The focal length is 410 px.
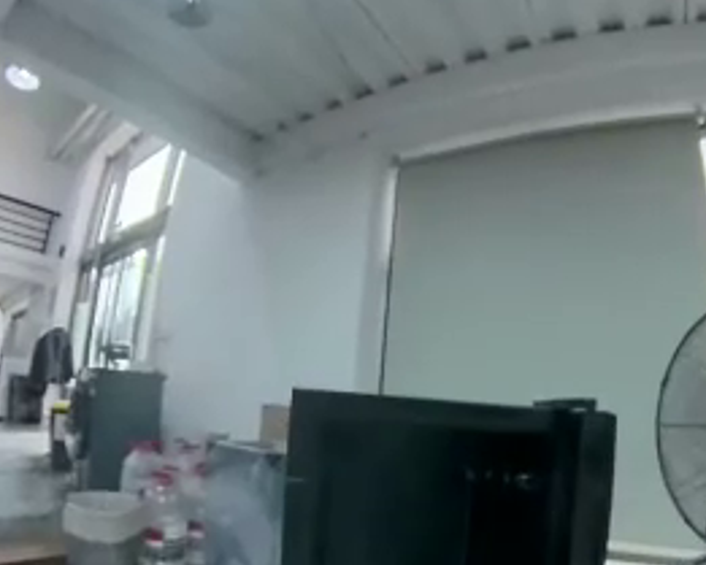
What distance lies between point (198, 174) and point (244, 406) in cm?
224.4

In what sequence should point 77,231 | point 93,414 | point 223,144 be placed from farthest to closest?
point 77,231
point 223,144
point 93,414

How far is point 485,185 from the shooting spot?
86.54 inches

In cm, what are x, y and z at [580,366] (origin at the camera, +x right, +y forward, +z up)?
(101.9, 163.9, -34.9)

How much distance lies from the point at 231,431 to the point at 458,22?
2693 mm

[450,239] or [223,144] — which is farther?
[223,144]

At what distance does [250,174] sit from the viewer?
121.63 inches

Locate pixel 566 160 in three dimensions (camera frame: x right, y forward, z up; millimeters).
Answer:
(1073, 1963, 668)

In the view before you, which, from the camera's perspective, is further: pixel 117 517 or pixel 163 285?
pixel 163 285

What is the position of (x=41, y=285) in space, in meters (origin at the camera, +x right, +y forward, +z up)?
(-4.870, 5.838, 0.156)

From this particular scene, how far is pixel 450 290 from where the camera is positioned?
2132 millimetres

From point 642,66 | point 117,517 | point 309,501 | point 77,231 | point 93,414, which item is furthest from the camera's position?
point 77,231

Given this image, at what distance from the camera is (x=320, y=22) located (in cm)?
200.8

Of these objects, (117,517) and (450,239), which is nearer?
(117,517)

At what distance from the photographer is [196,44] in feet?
7.16

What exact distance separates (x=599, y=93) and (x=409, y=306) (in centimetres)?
148.9

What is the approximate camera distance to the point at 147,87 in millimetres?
2379

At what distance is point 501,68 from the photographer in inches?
79.77

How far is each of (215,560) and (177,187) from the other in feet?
10.94

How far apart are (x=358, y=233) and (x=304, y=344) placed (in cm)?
71.1

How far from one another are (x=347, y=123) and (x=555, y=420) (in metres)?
2.43

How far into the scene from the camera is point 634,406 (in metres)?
1.45

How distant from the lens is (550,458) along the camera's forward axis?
0.46 m
